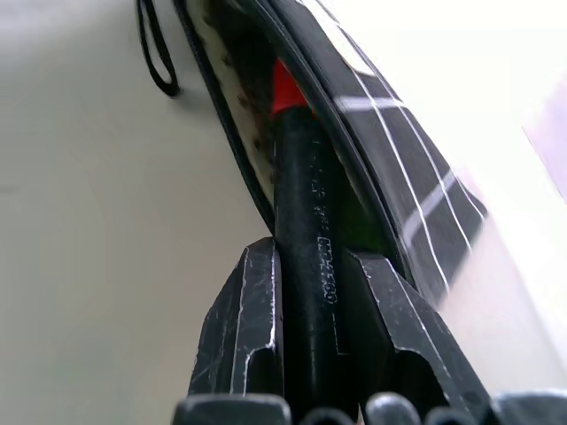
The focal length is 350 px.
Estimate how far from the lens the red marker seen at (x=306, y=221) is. The distance from the camera to the red marker seen at (x=306, y=221) is 89 millimetres.
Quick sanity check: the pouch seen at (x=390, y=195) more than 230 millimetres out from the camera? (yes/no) No.
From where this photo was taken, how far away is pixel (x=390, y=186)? Along the camera's viewing axis, pixel (x=390, y=186) is 94 millimetres out.
